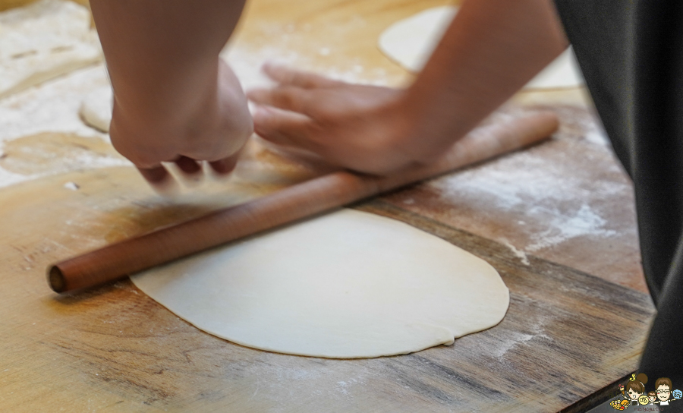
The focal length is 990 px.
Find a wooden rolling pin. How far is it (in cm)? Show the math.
Location: (286, 206)
Edge pixels: (51, 282), (555, 123)
Size in the image = √((555 − 51)² + (282 − 123)²) = 528 px
True size ≈ 47.7 cm
Distance from the camera = focal length × true size ÷ size in the image = 990 × 47.7 ÷ 528 = 89.4 cm
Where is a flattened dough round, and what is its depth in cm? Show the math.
Location: (335, 288)
Edge pixels: (134, 282), (508, 291)
Size in the image = √((508 − 134)² + (291 − 282)²) = 374 px
True size ≈ 31.0 cm
Distance from the camera = focal length × true size ÷ size in the image = 990 × 31.0 ÷ 374 = 82.1 cm
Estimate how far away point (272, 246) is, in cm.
88.6
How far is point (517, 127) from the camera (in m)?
1.070
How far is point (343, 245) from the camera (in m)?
0.885
